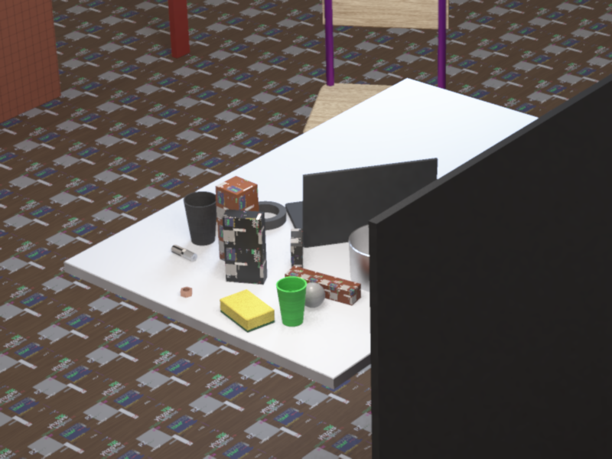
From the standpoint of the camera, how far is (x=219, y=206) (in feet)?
13.775

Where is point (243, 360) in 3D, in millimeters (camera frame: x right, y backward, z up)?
(-189, -5530, -399)

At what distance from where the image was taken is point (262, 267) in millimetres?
4139

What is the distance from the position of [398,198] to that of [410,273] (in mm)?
623

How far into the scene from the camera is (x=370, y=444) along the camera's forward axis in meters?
5.127

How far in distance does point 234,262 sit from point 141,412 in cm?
127.7

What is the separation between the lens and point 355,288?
159.93 inches

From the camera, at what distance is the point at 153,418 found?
5269mm

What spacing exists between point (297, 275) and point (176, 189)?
248.5cm

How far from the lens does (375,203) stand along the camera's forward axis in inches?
168.36

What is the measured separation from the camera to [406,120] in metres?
4.919

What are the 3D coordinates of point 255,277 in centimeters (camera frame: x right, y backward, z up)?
(-11.4, -415.6, -10.9)

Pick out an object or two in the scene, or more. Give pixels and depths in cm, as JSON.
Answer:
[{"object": "cup", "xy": [201, 216], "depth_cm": 428.6}, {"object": "laptop", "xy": [354, 197], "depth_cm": 425.4}]

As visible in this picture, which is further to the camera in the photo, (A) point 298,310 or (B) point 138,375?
(B) point 138,375

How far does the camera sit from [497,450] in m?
4.196

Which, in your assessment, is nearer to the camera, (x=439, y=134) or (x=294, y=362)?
(x=294, y=362)

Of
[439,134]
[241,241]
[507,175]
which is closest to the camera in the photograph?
[507,175]

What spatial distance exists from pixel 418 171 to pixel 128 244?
0.716m
